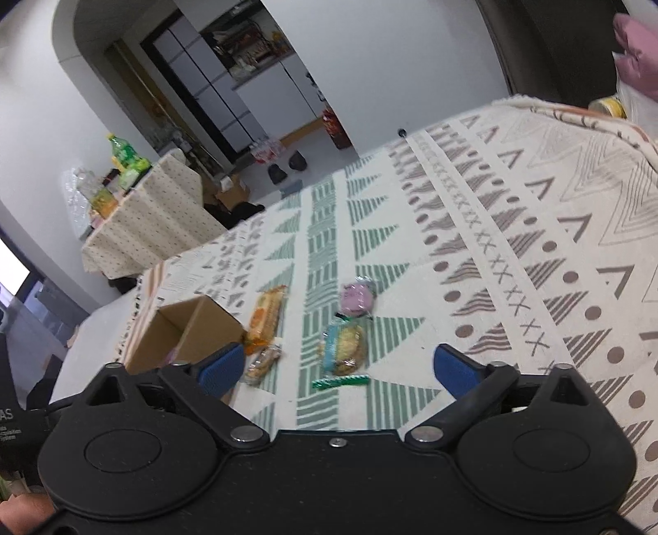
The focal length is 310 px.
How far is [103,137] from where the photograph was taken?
4.355 feet

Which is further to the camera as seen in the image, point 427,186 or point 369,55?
point 369,55

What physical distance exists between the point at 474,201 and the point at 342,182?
11.97 inches

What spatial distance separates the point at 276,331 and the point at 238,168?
2.992 m

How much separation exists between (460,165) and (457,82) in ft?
3.923

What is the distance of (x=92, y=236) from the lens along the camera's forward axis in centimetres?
84.1

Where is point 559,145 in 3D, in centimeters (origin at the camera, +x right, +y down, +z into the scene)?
(31.3, -17.6, 32.1)

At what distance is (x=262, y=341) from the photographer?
0.391 metres

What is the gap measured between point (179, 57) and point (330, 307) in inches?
136.88

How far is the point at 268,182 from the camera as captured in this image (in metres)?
2.239

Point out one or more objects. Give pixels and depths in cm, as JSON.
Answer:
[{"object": "pink-purple packet", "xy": [358, 298], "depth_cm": 34.8}, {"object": "blue-banded cookie pack", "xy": [344, 346], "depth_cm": 30.6}, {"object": "orange packet", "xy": [267, 315], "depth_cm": 41.4}, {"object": "dotted cloth", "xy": [152, 222], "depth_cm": 91.1}, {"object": "small brown bar", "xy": [261, 364], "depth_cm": 35.8}, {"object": "thin green stick", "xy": [339, 382], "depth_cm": 29.9}]

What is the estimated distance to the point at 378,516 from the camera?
36 millimetres

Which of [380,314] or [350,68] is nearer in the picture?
[380,314]

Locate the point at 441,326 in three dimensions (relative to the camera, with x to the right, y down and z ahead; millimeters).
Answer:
(103, 55, 291)

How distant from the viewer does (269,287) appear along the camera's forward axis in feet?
1.641

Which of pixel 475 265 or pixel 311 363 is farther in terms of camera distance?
pixel 311 363

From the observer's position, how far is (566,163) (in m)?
0.304

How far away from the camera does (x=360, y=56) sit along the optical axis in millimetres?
1188
